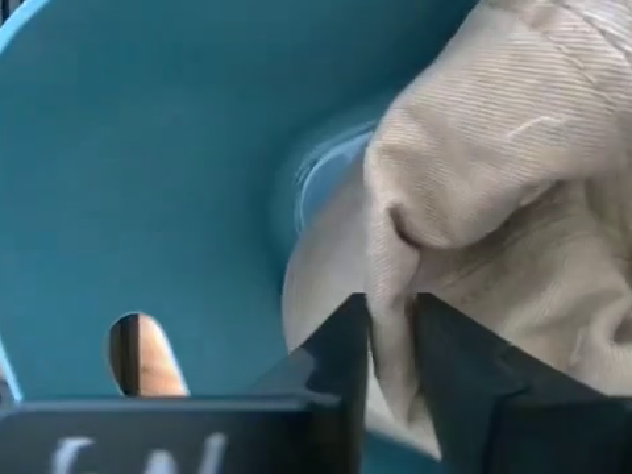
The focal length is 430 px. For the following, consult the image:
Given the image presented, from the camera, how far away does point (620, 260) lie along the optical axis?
0.13 m

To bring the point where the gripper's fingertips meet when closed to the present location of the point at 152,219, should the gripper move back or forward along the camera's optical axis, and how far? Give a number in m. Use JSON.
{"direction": "forward", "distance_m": 0.037}

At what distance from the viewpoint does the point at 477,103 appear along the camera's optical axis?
8.6 cm

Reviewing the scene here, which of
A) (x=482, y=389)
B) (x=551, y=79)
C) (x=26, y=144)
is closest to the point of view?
(x=482, y=389)

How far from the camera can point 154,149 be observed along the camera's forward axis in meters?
0.13

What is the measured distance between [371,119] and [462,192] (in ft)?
0.30

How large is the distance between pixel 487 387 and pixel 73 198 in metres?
0.12

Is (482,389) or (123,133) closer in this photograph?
(482,389)

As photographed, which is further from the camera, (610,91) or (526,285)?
(526,285)

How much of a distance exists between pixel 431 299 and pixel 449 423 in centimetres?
2.9

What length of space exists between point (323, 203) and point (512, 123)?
0.333 feet

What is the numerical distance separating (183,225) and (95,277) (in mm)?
35

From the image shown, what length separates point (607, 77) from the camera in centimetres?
8.0

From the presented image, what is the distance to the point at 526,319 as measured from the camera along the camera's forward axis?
113 millimetres

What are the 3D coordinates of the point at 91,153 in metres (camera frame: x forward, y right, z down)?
(0.120, -0.060, -0.022)

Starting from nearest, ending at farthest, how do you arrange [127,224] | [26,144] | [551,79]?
[551,79]
[26,144]
[127,224]

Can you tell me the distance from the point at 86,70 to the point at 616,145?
121 millimetres

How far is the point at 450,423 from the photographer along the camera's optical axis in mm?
77

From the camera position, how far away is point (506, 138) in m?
0.09

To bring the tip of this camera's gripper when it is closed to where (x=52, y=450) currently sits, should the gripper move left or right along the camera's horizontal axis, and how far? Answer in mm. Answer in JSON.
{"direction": "left", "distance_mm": 43}

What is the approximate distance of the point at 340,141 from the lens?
0.591 ft

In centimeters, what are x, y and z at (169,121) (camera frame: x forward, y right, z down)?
(12.8, -4.2, -3.3)

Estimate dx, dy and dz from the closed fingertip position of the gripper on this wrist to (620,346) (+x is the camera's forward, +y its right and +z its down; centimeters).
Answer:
(0.5, 6.7, 1.1)

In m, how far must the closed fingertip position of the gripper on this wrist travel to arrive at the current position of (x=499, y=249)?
0.04

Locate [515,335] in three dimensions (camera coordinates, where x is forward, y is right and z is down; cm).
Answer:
(11.2, 5.5, 2.7)

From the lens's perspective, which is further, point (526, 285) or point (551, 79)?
point (526, 285)

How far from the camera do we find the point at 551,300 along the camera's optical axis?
0.374 feet
